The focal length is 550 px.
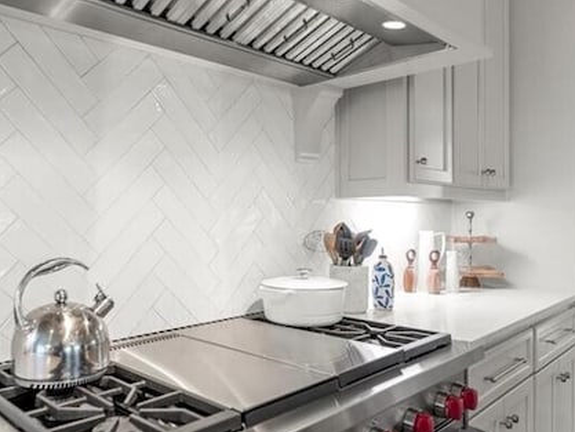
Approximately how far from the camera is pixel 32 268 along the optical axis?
122 centimetres

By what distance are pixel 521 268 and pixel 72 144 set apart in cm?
239

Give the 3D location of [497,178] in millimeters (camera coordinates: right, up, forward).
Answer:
(1021, 185, 2814)

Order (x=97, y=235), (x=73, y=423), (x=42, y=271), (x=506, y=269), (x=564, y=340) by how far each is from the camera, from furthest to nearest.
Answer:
(x=506, y=269), (x=564, y=340), (x=97, y=235), (x=42, y=271), (x=73, y=423)

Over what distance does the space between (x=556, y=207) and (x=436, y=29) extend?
1.66m

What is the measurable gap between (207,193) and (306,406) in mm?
816

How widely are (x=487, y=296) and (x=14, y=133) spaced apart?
214 cm

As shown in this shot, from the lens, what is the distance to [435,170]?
90.8 inches

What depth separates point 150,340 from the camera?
1.47 m

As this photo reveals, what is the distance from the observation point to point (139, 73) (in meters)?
1.51

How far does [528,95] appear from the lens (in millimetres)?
2929

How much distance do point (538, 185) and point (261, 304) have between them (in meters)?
1.72

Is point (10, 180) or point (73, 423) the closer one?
point (73, 423)

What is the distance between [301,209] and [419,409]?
88 cm

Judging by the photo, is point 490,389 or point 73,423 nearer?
point 73,423

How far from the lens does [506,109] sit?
291 cm

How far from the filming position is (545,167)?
2.88 meters

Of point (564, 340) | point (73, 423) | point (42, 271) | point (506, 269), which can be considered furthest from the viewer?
point (506, 269)

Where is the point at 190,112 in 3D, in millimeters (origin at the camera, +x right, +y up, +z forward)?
(-296, 316, 1667)

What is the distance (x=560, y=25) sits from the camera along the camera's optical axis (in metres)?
2.83

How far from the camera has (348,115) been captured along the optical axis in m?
2.26

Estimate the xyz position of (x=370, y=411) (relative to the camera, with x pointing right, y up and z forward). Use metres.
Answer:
(0.17, -0.41, 1.19)
